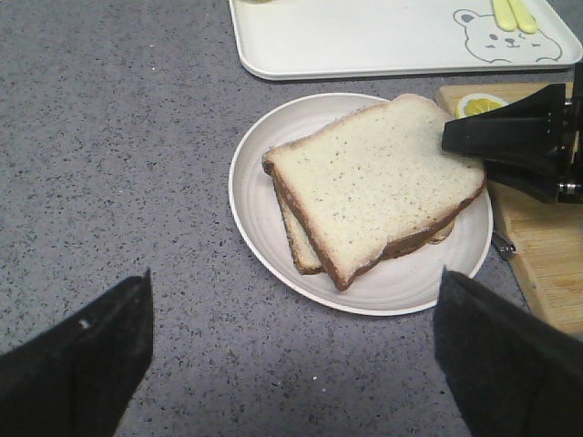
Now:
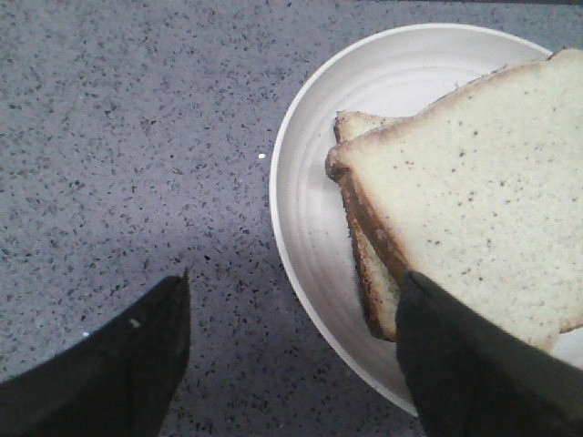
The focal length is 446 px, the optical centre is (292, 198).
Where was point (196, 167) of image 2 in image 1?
[183, 188]
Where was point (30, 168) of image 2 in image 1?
[78, 194]
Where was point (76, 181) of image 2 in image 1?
[108, 200]
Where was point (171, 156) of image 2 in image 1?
[167, 182]
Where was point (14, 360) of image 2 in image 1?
[75, 301]
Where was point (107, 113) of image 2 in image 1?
[125, 160]
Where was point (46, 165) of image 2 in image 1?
[89, 192]
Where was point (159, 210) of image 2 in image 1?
[161, 214]
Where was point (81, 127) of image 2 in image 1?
[109, 169]
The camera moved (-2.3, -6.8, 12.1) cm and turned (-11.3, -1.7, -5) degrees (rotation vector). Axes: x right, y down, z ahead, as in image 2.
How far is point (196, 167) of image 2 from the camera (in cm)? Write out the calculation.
Match in image 1: (183, 188)
Lens distortion: small
Corrected for the turn = (183, 188) rotated by (11.3, 1.7, 5) degrees = (199, 90)
Parallax in y = 90 - 167 = -77 px
Pixels from centre = 90 - 198 = -108 px
Depth = (focal length × move down - pixels from centre × move ahead) / parallax = (446 × (-6.8) - (-108) × 12.1) / (-77) = (-3032.8 - (-1306.8)) / (-77) = -1726 / (-77) = 22.4 cm
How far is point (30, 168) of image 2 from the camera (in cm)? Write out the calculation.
Match in image 1: (78, 194)
Lens distortion: small
Corrected for the turn = (78, 194) rotated by (11.3, 1.7, 5) degrees = (94, 87)
Parallax in y = 87 - 168 = -81 px
Pixels from centre = 87 - 198 = -111 px
Depth = (focal length × move down - pixels from centre × move ahead) / parallax = (446 × (-6.8) - (-111) × 12.1) / (-81) = (-3032.8 - (-1343.1)) / (-81) = -1689.7 / (-81) = 20.9 cm
